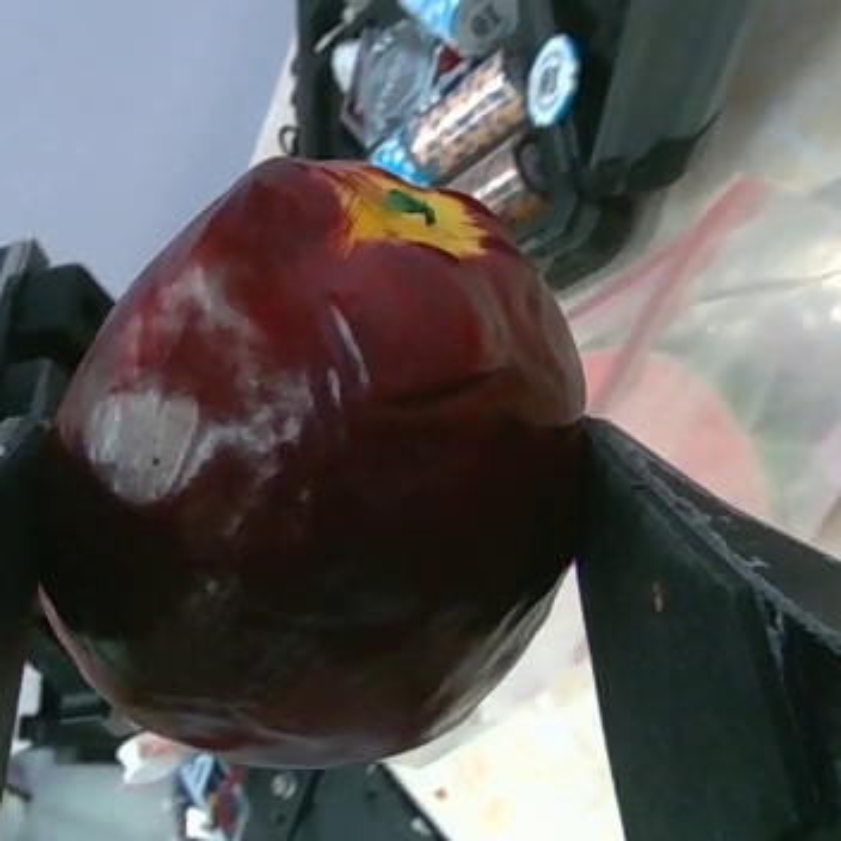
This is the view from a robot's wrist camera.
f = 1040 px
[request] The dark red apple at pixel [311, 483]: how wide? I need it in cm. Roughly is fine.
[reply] Maybe 7 cm.
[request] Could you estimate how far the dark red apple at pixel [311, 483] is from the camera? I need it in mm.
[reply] Approximately 113 mm.
